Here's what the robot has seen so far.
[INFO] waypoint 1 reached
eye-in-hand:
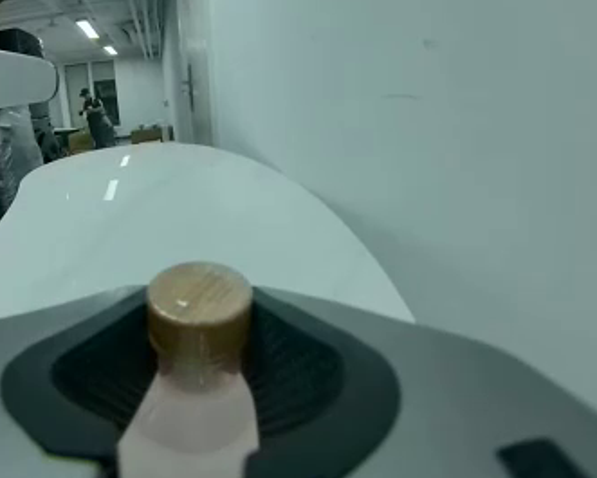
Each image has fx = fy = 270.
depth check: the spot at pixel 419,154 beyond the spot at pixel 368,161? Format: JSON {"estimate": false}
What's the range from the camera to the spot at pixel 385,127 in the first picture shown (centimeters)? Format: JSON {"estimate_cm": 29.5}
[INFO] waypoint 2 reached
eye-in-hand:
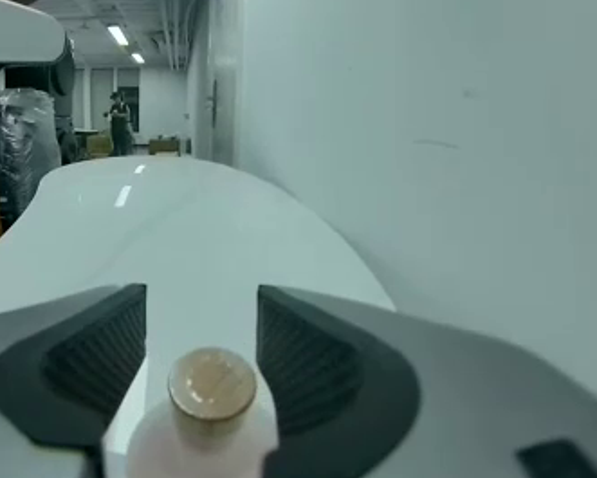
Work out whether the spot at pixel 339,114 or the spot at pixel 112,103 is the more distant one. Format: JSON {"estimate": "spot at pixel 112,103"}
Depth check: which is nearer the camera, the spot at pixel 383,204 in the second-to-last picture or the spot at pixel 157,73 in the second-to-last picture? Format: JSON {"estimate": "spot at pixel 383,204 in the second-to-last picture"}
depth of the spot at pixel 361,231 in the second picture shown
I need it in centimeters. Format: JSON {"estimate_cm": 41.9}
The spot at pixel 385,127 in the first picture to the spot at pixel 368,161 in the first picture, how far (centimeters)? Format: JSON {"estimate_cm": 5.1}
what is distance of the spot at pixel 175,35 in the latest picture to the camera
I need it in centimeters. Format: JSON {"estimate_cm": 219.6}
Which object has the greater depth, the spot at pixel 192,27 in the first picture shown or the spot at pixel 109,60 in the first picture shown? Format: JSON {"estimate": "spot at pixel 109,60 in the first picture shown"}
